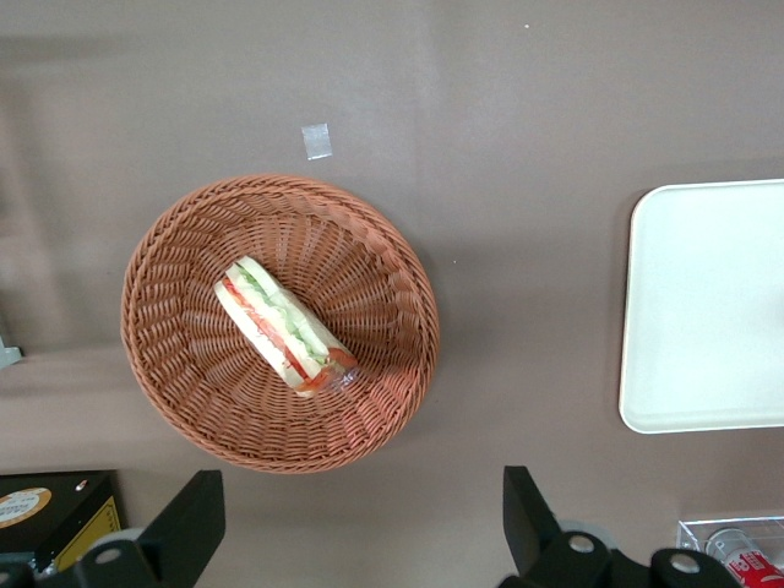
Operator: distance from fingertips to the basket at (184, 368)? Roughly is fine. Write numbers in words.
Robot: thirty-eight centimetres
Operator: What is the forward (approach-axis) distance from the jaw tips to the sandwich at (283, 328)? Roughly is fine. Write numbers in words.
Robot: twenty-four centimetres
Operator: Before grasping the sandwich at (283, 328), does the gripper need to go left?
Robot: yes
